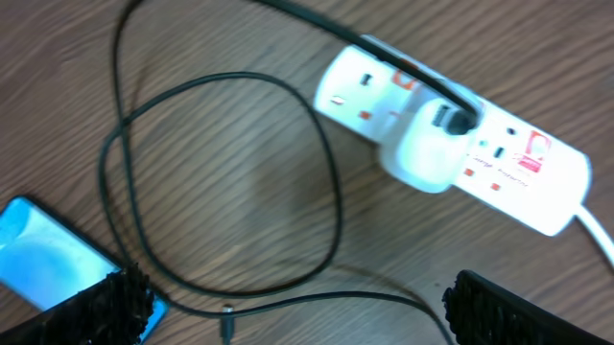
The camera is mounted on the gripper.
> Mirror the photo across its vertical centre line. From the phone, which way is the black plug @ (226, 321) now, right or left?
[A] right
[B] left
B
> Suppose the black plug and the phone swapped positions. From the camera's view, which side of the black plug would the phone sit on, right or left?
[A] left
[B] right
B
> Would the black plug have a smaller row number than the phone in an image array where row 0 is the top?
[A] no
[B] yes
A
